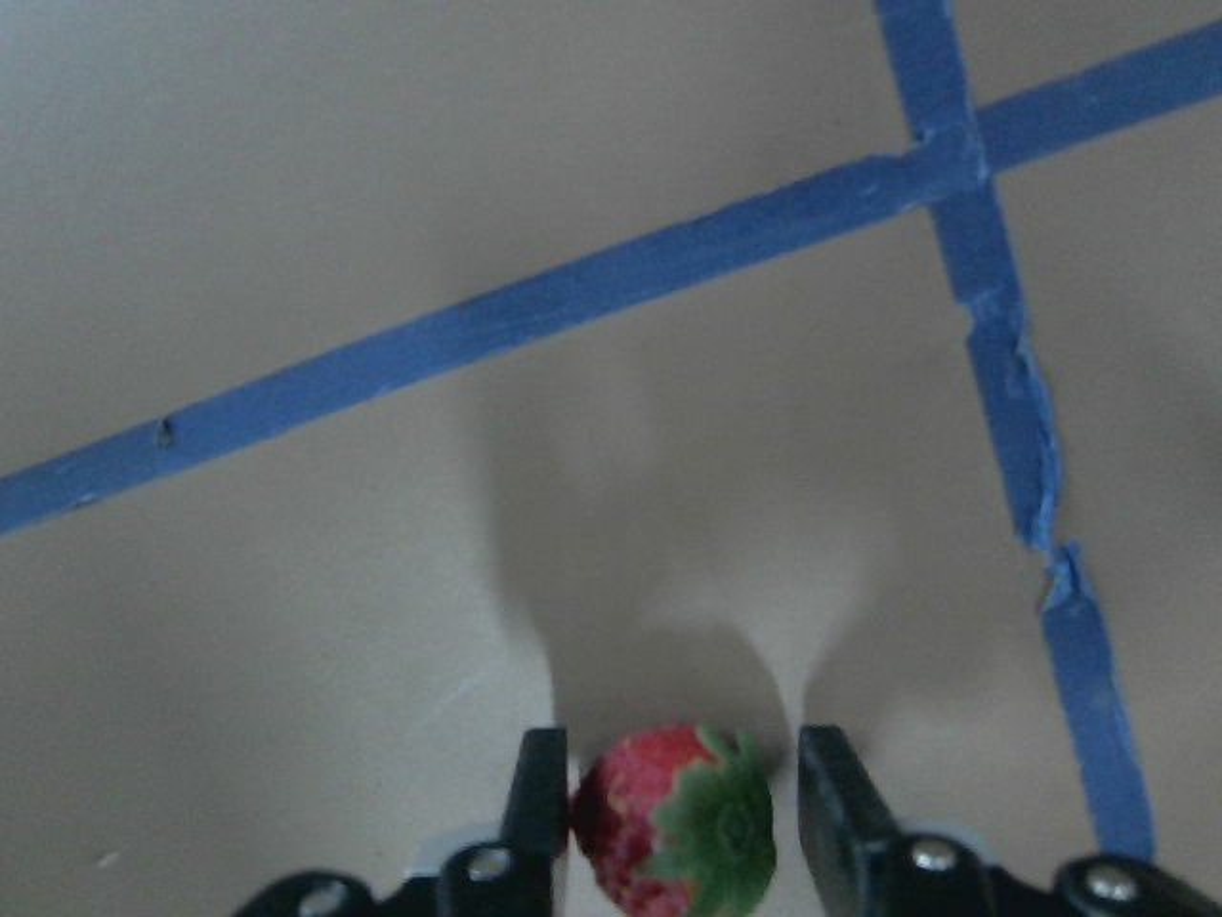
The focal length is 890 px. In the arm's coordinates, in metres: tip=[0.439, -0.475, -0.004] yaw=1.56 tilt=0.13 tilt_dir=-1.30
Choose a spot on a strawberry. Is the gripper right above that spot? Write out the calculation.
Strawberry: at (673, 810)
Where the gripper would land: (680, 781)
Gap right in the image: about 0.001 m
Gap up in the image: about 0.009 m (measured in the arm's xy plane; from this camera angle, the point appears below the landing spot)
Image right, in the arm's axes = (cos(yaw), sin(yaw)) = (cos(1.56), sin(1.56)) = (0.011, 1.000)
Image up, in the arm's axes = (-sin(yaw), cos(yaw)) = (-1.000, 0.011)
Move = gap right * image right + gap up * image up = 0.001 * (0.011, 1.000) + 0.009 * (-1.000, 0.011) = (-0.009, 0.001) m
New position = tip + move = (0.439, -0.475) + (-0.009, 0.001) = (0.430, -0.474) m
Length of the move = sqrt((-0.009)^2 + 0.001^2) = 0.009 m
Lined up (within 0.02 m)? 0.009 < 0.02, so yes
